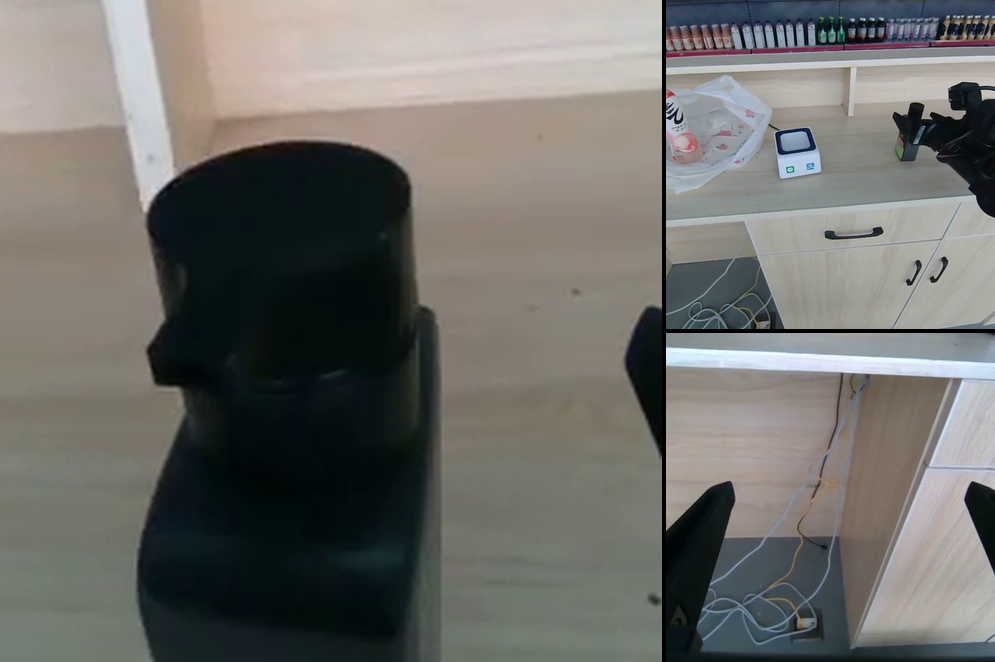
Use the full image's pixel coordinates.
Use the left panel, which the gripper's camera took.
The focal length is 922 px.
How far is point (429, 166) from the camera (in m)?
0.39
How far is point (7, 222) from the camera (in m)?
0.42
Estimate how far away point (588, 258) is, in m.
0.32
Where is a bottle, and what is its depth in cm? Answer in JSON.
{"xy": [286, 549], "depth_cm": 11.4}
